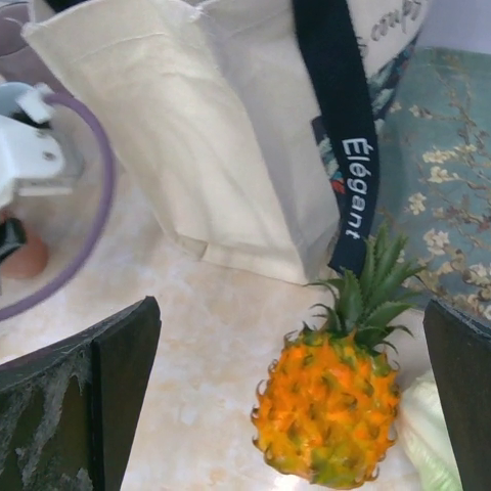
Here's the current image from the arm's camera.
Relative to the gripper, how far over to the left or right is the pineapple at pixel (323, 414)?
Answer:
right 0.7in
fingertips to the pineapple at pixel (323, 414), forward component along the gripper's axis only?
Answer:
0.8in
